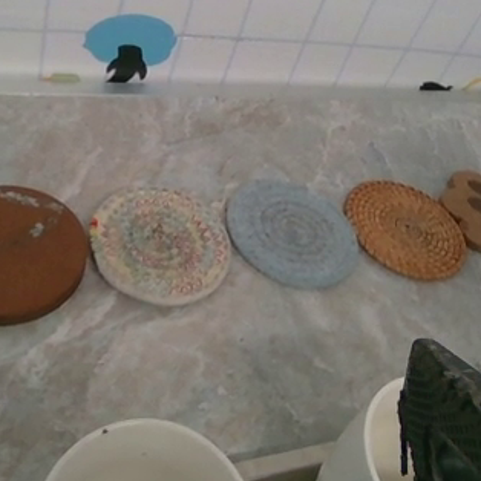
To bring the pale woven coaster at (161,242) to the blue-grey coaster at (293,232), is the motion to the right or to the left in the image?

Right

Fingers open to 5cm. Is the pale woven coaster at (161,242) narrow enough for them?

Nope

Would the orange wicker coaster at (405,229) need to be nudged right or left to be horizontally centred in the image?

Left

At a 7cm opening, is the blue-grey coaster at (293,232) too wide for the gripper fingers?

Yep

